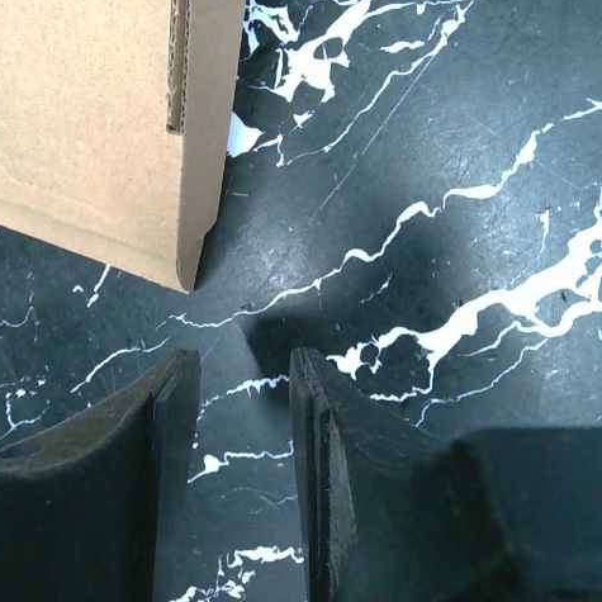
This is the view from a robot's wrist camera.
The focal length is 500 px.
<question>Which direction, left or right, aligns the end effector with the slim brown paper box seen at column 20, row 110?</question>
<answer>left</answer>
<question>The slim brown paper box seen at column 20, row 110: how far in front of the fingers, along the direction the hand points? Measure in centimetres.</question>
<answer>5.2</answer>
